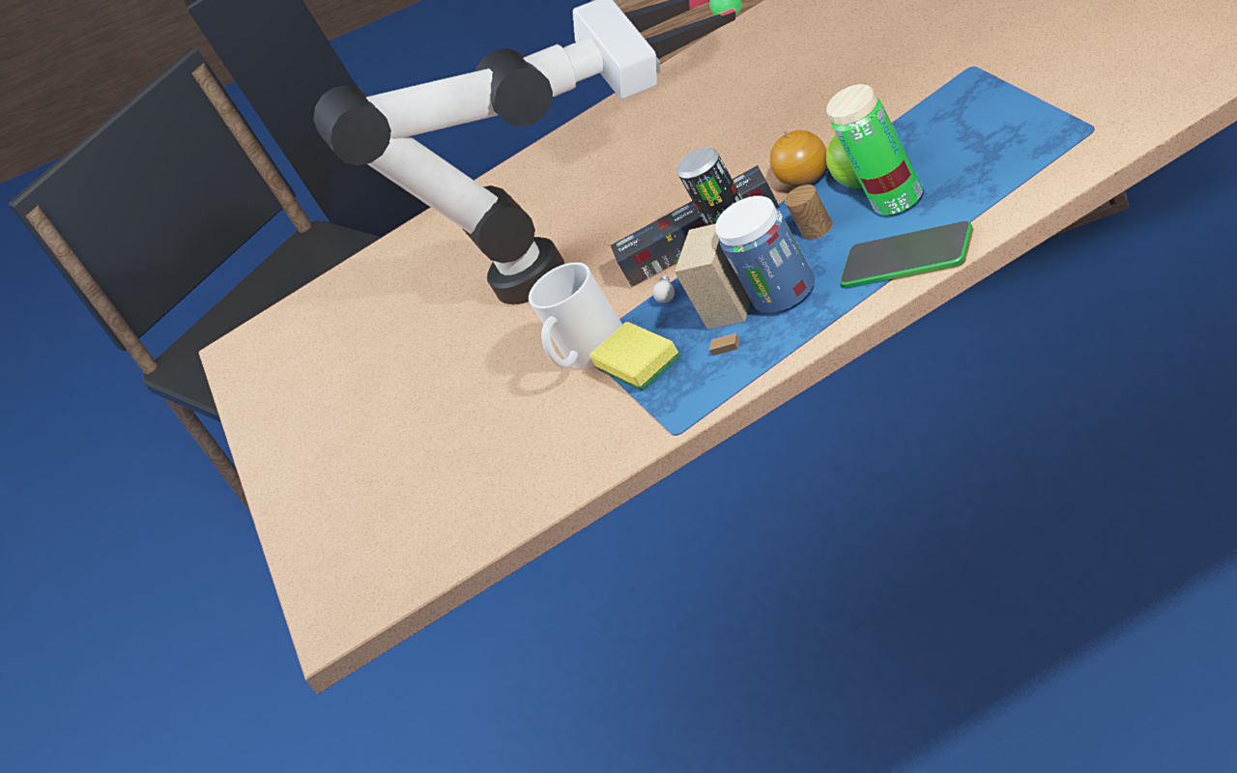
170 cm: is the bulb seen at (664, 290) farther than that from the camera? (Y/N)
Y
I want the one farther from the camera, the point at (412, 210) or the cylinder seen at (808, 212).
the point at (412, 210)
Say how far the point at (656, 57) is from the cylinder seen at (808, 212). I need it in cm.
29 cm
